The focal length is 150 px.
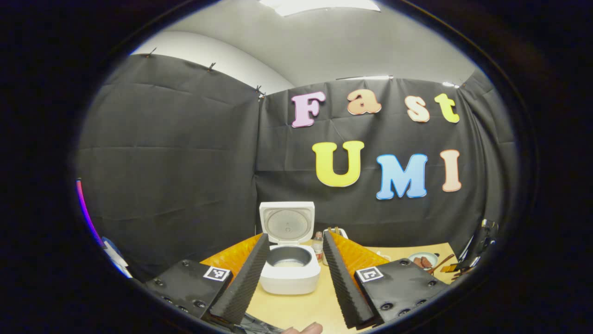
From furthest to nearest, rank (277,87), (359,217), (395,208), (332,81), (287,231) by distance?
(277,87) > (332,81) > (359,217) > (395,208) > (287,231)

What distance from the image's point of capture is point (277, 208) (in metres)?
0.65

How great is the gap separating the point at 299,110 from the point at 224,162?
787mm

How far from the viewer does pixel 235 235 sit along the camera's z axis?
3.357 feet

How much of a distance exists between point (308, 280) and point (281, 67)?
3.54 m

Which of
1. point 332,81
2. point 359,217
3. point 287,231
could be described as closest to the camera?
point 287,231

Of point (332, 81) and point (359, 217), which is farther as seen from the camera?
point (332, 81)

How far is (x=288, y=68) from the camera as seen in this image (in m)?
2.44

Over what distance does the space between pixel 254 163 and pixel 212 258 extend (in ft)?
4.19

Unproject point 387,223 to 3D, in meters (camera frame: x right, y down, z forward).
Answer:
(0.601, 0.417, 0.801)

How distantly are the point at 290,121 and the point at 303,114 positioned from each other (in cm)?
13.4

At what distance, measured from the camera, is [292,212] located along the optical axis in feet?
2.17

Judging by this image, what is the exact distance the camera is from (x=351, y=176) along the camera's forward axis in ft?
3.06

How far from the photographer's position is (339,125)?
101.3 cm

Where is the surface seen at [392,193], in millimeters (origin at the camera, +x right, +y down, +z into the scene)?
(611, 179, 801)

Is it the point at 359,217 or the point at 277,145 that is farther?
the point at 277,145

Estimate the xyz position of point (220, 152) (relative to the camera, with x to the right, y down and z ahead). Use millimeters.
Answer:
(-572, -142, 987)

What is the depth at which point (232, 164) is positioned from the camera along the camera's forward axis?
1.08m

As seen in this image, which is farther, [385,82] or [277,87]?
[277,87]

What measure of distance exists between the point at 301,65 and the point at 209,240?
3403mm

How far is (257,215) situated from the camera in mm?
1237

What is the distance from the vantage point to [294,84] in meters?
3.04

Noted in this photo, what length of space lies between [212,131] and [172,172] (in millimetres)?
450
